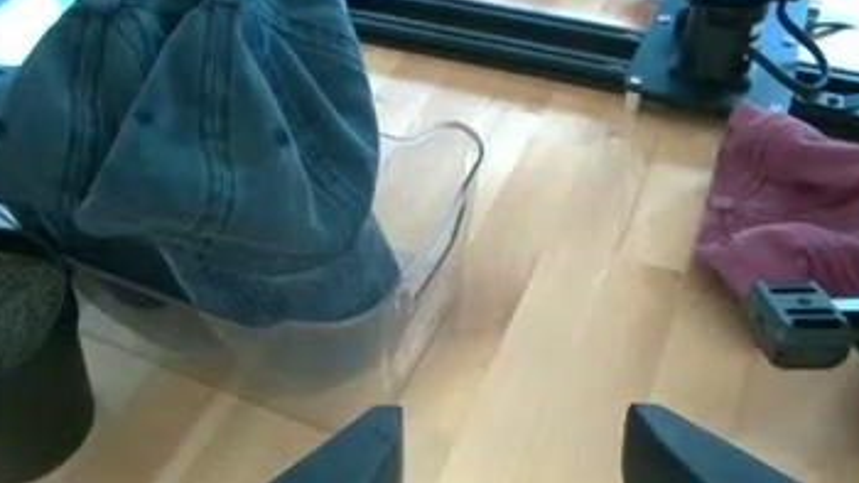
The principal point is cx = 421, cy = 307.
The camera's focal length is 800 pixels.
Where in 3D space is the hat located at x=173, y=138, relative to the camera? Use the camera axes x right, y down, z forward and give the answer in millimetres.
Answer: (-108, -73, 344)
